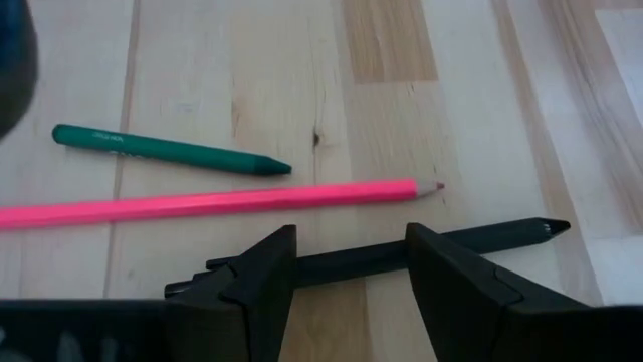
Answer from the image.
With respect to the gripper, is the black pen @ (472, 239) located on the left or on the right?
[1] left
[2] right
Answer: [2]
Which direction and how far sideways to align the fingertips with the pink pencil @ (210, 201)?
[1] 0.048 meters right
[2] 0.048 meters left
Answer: [2]
